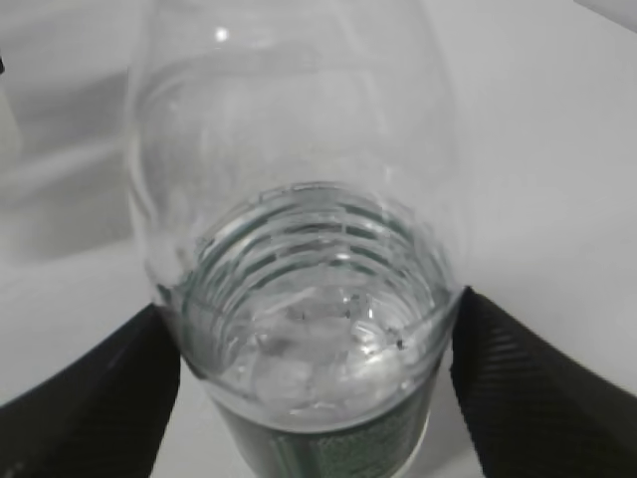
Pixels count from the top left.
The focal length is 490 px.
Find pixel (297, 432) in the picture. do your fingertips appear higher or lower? In the picture, the fingertips appear higher than pixel (297, 432).
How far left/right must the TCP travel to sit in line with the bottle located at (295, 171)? Something like 0.8 centimetres to the left.
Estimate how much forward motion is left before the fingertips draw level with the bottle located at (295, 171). It's 14.5 centimetres.
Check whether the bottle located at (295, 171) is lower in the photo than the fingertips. No.
